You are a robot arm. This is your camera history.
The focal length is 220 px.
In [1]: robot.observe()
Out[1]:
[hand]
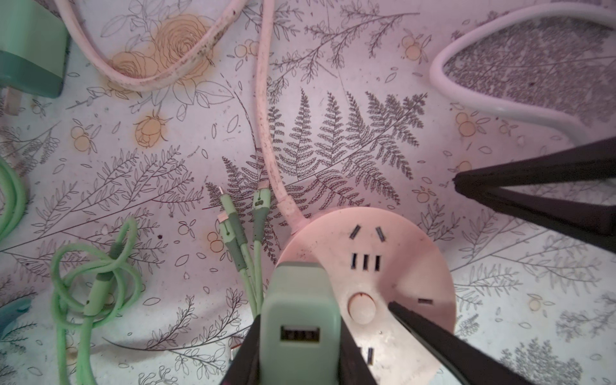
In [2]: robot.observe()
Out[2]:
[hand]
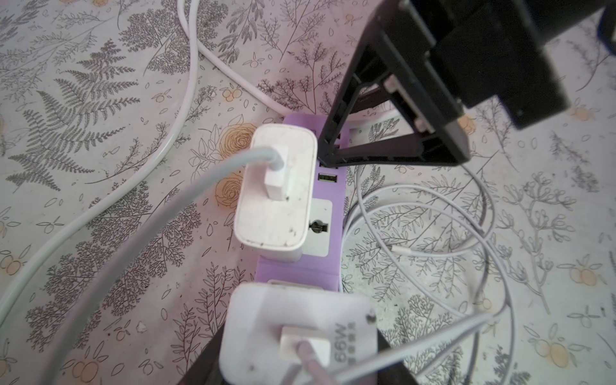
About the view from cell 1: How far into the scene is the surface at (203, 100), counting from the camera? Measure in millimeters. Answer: 141 mm.
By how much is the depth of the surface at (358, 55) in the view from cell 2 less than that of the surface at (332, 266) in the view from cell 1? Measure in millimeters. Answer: 23 mm.
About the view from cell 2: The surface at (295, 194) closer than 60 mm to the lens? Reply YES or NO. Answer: NO.
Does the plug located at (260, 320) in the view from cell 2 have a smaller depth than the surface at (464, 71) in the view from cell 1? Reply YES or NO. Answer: YES.
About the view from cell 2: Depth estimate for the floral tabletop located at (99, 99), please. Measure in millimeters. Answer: 201 mm.
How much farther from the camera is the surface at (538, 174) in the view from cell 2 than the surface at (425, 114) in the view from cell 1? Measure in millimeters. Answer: 32 mm.
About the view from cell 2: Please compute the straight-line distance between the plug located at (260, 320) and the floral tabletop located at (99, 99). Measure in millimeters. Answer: 251 mm.
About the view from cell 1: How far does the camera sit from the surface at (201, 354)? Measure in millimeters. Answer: 140 mm.
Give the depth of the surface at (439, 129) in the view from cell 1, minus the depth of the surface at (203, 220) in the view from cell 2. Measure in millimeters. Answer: -23 mm.
